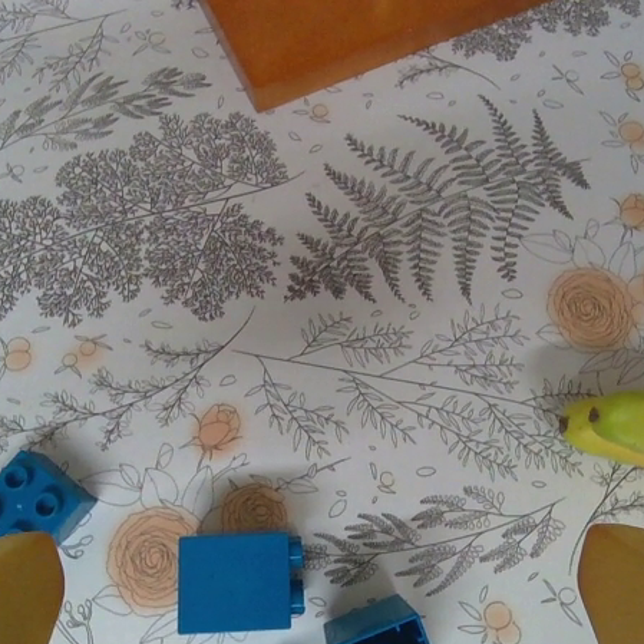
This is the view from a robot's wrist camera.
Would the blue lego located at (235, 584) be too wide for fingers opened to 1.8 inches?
No
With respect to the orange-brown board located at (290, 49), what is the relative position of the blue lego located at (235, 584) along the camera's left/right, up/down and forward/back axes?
0.6 inches left, 8.8 inches down, 3.0 inches back
